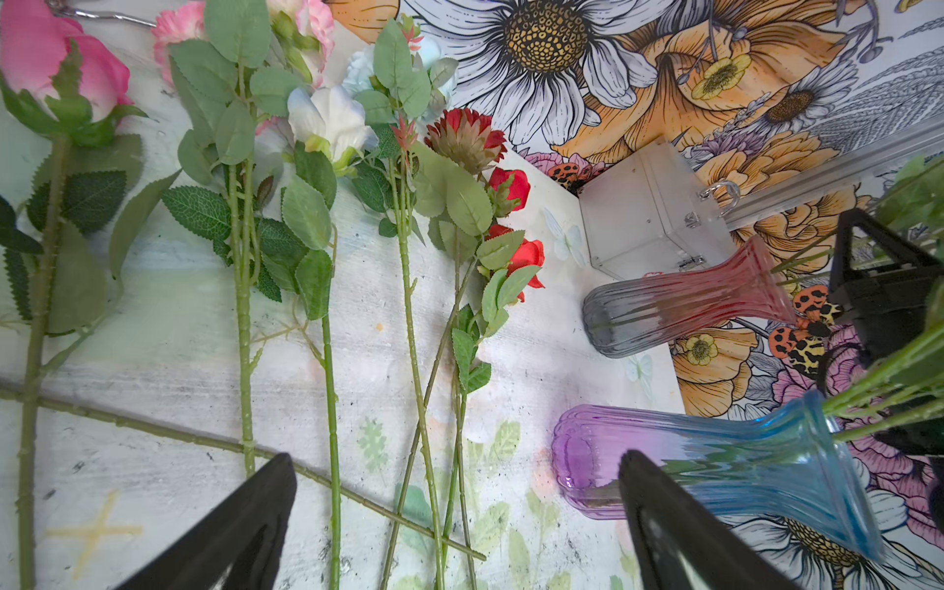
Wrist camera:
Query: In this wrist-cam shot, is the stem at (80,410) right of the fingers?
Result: No
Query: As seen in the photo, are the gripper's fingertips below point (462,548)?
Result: No
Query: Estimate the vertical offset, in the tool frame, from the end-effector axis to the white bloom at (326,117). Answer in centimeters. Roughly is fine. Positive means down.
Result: -8
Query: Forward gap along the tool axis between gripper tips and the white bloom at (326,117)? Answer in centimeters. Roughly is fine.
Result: 21
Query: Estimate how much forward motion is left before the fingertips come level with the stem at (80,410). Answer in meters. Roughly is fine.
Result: 0.05
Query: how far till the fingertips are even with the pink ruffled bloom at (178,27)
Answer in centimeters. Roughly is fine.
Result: 19
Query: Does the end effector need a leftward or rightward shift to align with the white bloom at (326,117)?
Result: left
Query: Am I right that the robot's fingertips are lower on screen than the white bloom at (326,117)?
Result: Yes
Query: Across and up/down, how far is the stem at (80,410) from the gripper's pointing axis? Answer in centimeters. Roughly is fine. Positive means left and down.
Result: (18, 3)
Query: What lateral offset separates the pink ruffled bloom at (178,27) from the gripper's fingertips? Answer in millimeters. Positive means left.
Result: 177
